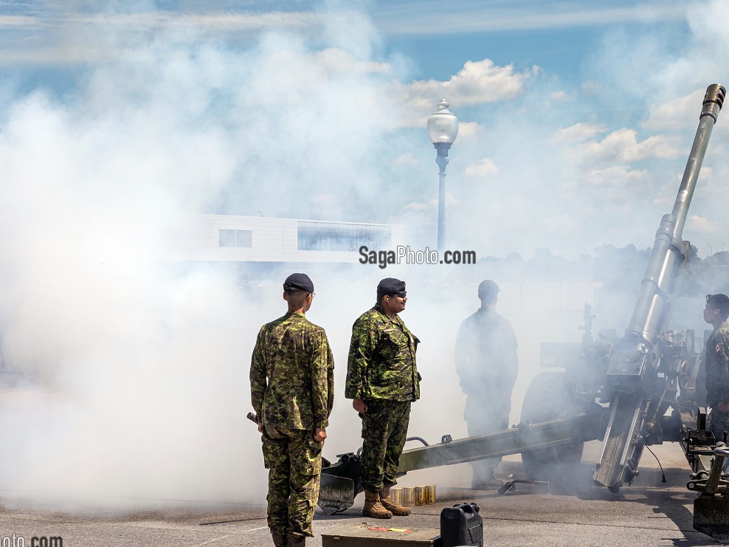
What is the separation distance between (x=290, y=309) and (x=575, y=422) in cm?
355

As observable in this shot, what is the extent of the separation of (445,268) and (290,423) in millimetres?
11832

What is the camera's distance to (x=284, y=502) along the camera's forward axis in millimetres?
6959

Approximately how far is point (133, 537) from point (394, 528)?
7.47 ft

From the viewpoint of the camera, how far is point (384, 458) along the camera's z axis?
8522 millimetres

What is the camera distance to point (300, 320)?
7.13 m

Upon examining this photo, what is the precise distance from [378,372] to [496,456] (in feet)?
5.76

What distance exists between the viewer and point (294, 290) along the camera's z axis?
7.14m

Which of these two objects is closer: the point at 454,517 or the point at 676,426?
the point at 454,517

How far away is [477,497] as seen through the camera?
966 cm

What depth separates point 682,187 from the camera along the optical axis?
1126 cm

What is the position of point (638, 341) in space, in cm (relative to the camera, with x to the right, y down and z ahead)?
(239, 59, 997)

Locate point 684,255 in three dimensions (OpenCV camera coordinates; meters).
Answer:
(3.10, -0.18, 11.06)

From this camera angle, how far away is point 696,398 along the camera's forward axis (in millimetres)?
10375

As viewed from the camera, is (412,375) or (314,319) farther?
(314,319)

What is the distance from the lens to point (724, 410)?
9.46 metres

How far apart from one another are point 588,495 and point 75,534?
414 centimetres

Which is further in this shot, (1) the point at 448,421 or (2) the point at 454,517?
(1) the point at 448,421

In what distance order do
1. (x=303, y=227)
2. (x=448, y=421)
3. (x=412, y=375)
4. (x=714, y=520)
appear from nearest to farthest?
(x=714, y=520)
(x=412, y=375)
(x=448, y=421)
(x=303, y=227)

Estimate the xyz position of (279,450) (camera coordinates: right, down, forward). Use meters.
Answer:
(-0.51, 1.07, 7.02)

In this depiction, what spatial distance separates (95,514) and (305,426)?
285 cm

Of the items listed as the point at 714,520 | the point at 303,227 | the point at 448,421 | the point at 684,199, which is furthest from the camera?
the point at 303,227

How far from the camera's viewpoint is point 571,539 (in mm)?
7709
